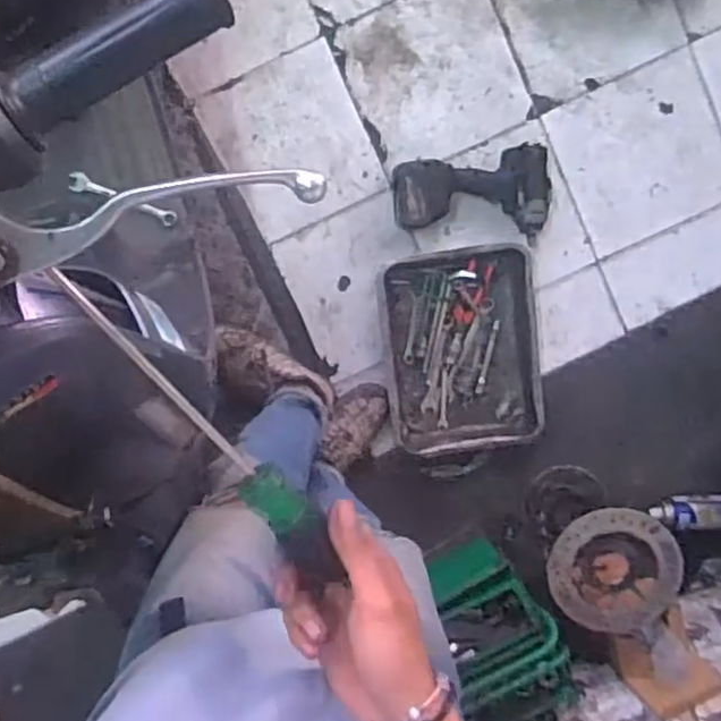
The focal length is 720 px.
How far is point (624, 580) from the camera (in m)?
1.18
